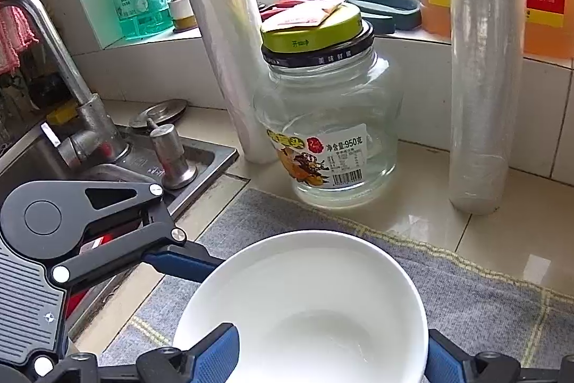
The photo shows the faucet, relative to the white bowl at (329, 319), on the left.
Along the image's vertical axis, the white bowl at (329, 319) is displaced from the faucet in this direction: down.
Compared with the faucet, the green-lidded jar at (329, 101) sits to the right in the photo.
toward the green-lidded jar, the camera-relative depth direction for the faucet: closer
